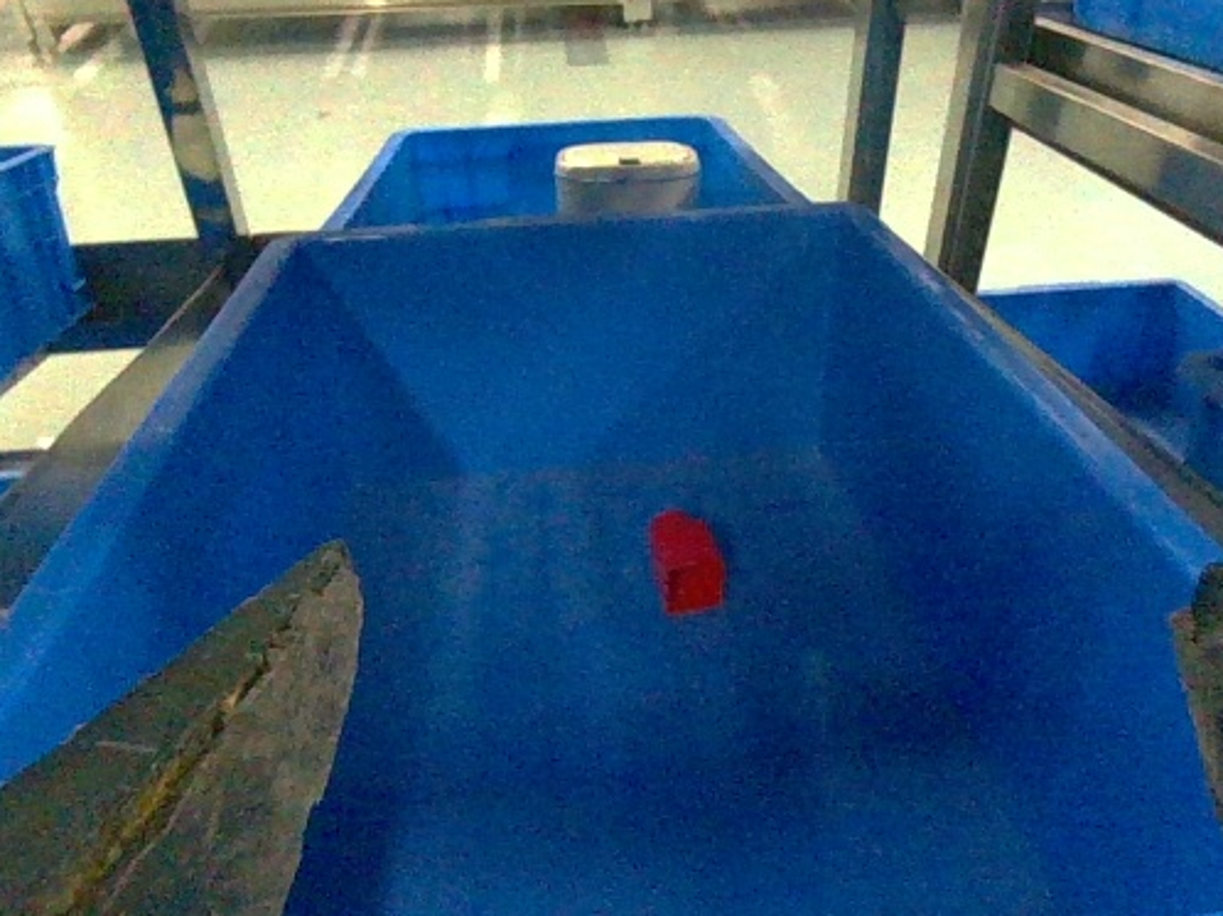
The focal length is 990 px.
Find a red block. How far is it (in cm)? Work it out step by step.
Position in the image: (688, 563)
Edge pixels: (680, 512), (697, 611)
Span in the image = √((697 − 680)² + (611 − 512)²) = 100 px
True span ≈ 5.6 cm
Depth = focal length × true span ÷ span in the image = 990 × 5.6 ÷ 100 = 55.4 cm
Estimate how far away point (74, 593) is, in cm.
28.9
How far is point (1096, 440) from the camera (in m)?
0.36
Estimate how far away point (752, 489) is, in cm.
63.7
